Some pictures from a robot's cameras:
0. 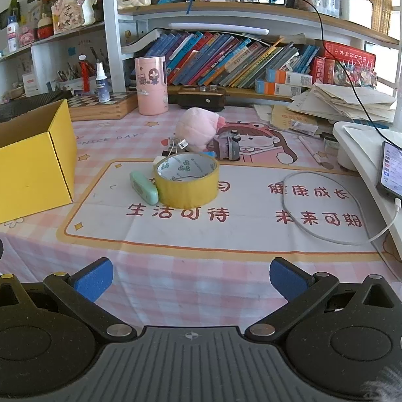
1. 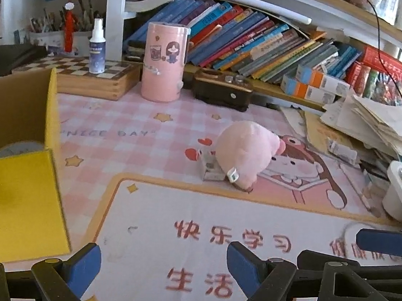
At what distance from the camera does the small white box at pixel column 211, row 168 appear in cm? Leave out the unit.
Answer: 36.5
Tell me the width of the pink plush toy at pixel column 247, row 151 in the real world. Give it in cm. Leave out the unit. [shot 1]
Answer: 7.3
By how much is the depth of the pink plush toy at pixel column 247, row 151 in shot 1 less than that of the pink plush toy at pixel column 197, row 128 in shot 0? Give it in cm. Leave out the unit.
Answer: 8.4
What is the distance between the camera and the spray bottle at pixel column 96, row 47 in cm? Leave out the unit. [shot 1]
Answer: 48.4
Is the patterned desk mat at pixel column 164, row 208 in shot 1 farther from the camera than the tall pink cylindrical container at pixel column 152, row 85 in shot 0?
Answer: No
